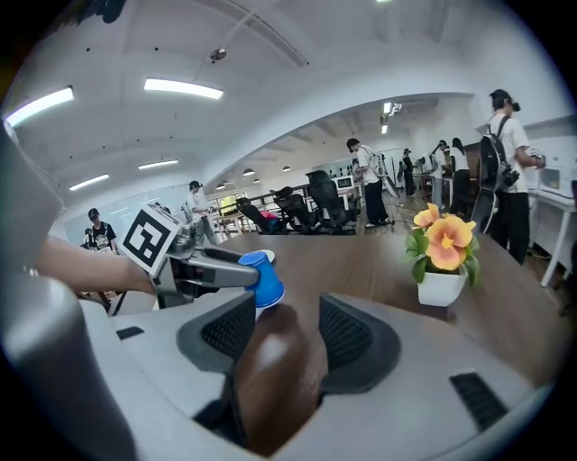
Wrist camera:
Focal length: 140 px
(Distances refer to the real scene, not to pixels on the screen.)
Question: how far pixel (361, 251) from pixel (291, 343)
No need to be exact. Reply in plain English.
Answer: roughly 29 centimetres

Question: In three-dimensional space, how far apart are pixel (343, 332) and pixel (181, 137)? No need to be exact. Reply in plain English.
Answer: Looks like 523 centimetres.

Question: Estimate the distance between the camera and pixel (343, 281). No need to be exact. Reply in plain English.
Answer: Estimated at 26 centimetres.

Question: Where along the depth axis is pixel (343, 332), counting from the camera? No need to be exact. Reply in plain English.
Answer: Maybe 7 centimetres.

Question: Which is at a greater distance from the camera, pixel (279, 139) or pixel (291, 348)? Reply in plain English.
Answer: Pixel (279, 139) lies farther out.

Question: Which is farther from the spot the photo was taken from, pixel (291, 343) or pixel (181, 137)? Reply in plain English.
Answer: Pixel (181, 137) lies farther out.

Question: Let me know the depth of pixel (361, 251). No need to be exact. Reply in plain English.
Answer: About 35 centimetres.

